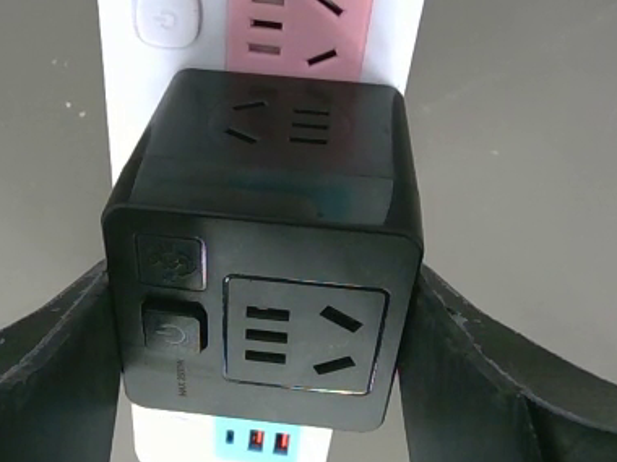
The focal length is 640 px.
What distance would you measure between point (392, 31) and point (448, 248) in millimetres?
100

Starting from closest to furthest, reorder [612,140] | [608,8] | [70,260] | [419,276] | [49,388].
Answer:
1. [49,388]
2. [419,276]
3. [608,8]
4. [612,140]
5. [70,260]

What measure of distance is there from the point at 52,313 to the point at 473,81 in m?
0.13

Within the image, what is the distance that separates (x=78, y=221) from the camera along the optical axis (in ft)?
0.75

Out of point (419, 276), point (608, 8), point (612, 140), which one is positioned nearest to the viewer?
point (419, 276)

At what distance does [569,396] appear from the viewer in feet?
0.25

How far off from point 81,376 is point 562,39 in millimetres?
149

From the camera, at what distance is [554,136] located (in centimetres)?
19.4

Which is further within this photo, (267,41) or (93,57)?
(93,57)

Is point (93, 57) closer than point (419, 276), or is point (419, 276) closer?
point (419, 276)

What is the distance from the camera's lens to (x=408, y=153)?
0.13 m

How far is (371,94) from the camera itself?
5.61 inches

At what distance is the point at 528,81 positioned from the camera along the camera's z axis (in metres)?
0.18

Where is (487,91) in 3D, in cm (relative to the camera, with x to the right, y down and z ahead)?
(5.2, -4.1, 18.6)

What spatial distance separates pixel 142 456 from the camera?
0.26 meters

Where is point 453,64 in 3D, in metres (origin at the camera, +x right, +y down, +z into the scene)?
(0.042, -0.048, 0.181)

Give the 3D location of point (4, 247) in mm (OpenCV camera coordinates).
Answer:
(-117, 6, 239)

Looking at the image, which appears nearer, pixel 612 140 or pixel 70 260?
pixel 612 140

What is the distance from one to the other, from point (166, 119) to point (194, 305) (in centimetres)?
3.9

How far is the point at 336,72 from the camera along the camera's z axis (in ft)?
0.49

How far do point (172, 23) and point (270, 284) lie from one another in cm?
6.9

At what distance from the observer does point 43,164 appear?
213 mm
